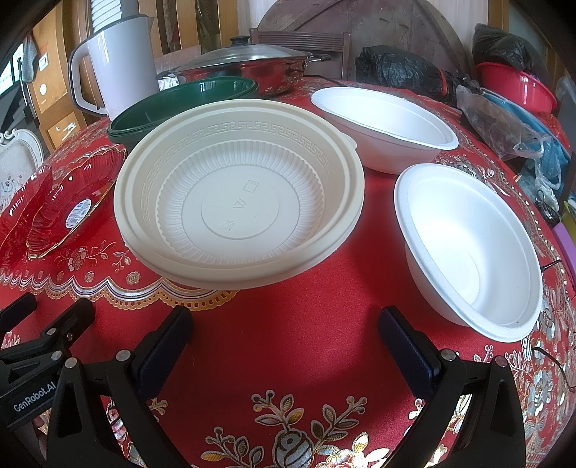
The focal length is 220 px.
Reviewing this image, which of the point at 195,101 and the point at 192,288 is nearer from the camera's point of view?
the point at 192,288

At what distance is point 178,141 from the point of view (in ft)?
0.442

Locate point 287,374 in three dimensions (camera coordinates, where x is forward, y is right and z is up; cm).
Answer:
(9.7, 0.1, -6.5)

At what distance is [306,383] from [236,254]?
0.086m

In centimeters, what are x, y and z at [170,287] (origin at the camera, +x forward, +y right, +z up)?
(12.4, -7.2, -2.7)

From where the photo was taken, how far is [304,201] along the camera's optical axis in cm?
15.8

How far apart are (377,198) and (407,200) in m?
0.068

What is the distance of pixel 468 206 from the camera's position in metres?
0.129

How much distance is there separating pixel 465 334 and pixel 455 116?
0.589 metres

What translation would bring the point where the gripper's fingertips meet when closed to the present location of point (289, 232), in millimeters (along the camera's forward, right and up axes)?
(17, 2, 44)

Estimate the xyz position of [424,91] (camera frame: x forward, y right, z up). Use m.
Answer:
(0.502, 0.469, 0.511)

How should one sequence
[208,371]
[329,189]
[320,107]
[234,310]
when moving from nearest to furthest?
[208,371]
[234,310]
[329,189]
[320,107]

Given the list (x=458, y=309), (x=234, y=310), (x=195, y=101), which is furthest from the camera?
(x=195, y=101)

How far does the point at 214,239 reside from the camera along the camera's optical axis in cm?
14.1

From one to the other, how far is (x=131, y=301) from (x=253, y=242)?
0.093 m

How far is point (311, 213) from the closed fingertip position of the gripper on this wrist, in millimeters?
64

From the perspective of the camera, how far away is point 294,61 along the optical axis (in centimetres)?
26.2

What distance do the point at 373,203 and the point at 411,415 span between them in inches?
6.02

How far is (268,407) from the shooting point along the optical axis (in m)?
0.086

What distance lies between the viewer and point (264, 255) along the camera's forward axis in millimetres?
136

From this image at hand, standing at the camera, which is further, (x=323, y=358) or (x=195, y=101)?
(x=195, y=101)

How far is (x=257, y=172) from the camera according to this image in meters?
0.172

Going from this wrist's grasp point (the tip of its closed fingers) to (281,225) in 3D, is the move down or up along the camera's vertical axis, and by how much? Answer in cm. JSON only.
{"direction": "up", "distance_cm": 4.9}

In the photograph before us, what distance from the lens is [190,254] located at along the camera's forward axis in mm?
126

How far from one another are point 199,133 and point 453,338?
228mm

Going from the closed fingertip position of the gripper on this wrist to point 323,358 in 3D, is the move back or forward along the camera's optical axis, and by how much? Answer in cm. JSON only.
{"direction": "back", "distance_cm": 2.8}

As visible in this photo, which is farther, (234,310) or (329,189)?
(329,189)
